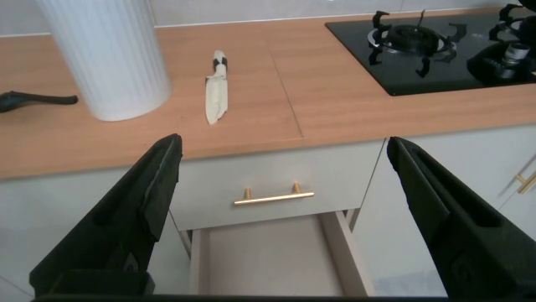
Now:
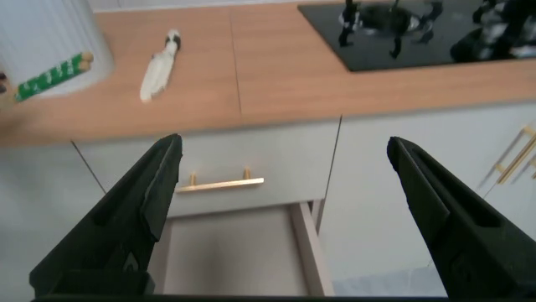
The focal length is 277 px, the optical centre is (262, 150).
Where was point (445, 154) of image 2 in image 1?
[471, 168]
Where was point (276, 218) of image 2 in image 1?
[310, 225]
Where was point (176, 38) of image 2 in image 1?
[223, 60]
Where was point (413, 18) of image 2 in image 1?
[440, 41]
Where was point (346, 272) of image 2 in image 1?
[369, 272]
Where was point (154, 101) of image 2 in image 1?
[220, 124]
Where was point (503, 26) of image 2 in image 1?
[526, 50]
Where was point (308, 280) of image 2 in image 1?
[343, 281]
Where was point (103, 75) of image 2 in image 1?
[166, 98]
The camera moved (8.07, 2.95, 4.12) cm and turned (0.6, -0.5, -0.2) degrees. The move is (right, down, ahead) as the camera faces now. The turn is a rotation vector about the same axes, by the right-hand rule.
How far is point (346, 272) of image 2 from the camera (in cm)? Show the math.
Match in image 1: (369, 272)
Lens distortion: small
Corrected for the turn = (369, 272) rotated by (-0.6, 0.5, 0.2) degrees = (372, 276)
Disparity in x = 372 - 346 = 26 px
Pixels from centre = 372 - 262 = 110 px
Depth = (focal length * move right - pixels from centre * move ahead) / disparity = (277 * 8.07 - 110 * 4.12) / 26 = (2235.39 - 453.2) / 26 = 1782.19 / 26 = 68.5 cm
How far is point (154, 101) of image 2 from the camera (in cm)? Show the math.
Match in image 1: (220, 124)
Lens distortion: small
Corrected for the turn = (220, 124) rotated by (-0.6, 0.5, 0.2) degrees = (223, 127)
Disparity in x = 223 - 154 = 69 px
Pixels from centre = 223 - 262 = -39 px
Depth = (focal length * move right - pixels from centre * move ahead) / disparity = (277 * 8.07 - (-39) * 4.12) / 69 = (2235.39 - (-160.68)) / 69 = 2396.07 / 69 = 34.7 cm
